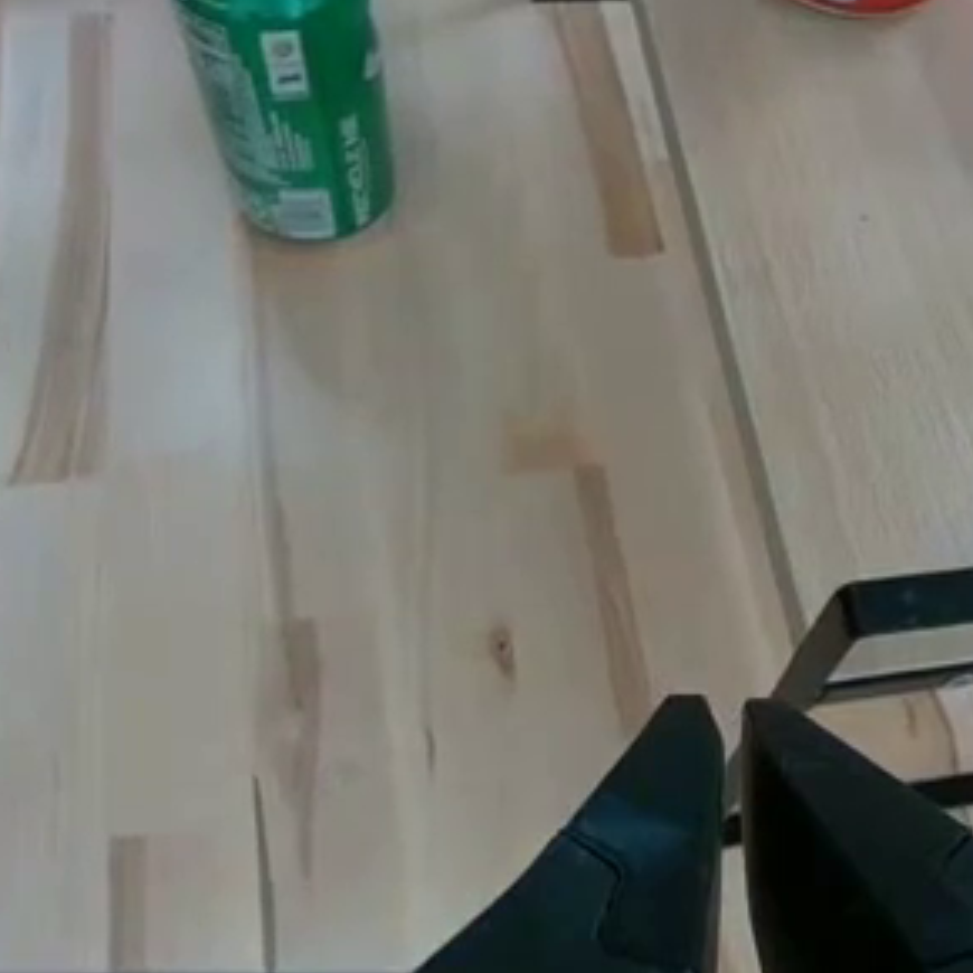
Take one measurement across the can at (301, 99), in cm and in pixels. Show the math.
Actual size ~ 6.0 cm
Edge pixels: (210, 113), (383, 88)
Size in pixels = sqrt((383 - 210)**2 + (113 - 88)**2) = 175 px
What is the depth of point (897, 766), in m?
0.372
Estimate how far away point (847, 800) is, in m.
0.080
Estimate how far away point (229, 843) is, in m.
0.335
